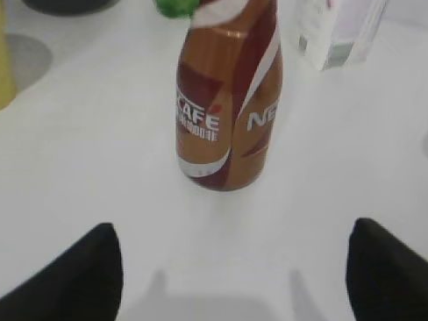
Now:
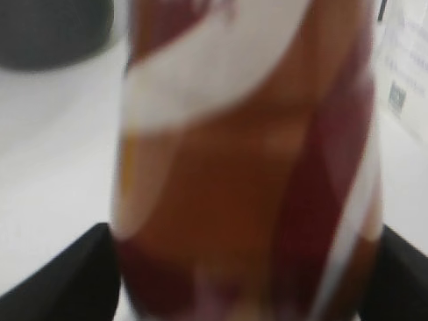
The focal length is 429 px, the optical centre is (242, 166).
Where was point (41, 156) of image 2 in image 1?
[89, 68]
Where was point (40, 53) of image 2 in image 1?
[72, 5]
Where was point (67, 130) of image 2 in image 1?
[101, 54]
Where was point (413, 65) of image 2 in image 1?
[311, 24]
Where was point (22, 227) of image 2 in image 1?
[89, 104]
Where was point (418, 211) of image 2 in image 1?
[307, 103]
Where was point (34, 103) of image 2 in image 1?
[74, 37]
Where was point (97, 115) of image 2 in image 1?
[118, 46]
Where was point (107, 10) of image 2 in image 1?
out of view
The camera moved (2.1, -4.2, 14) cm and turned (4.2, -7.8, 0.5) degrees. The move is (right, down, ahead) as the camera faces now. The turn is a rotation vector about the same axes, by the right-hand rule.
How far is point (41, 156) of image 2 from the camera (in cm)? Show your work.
In image 1: (89, 68)
Lens distortion: small
Without the rotation = (89, 68) rotated by (-4.2, 7.8, -0.5) degrees = (153, 105)
Parallax in x = 153 − 41 = 112 px
Pixels from centre = 153 − 242 = -89 px
Depth = (focal length × move right − pixels from centre × move ahead) / parallax = (429 × 2.1 − (-89) × 14) / 112 = (900.9 − (-1246)) / 112 = 2146.9 / 112 = 19.2 cm
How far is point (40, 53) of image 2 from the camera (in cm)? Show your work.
In image 1: (72, 5)
Lens distortion: small
Without the rotation = (72, 5) rotated by (-4.2, 7.8, -0.5) degrees = (138, 47)
Parallax in x = 138 − 40 = 98 px
Pixels from centre = 138 − 242 = -104 px
Depth = (focal length × move right − pixels from centre × move ahead) / parallax = (429 × 2.1 − (-104) × 14) / 98 = (900.9 − (-1456)) / 98 = 2356.9 / 98 = 24.1 cm
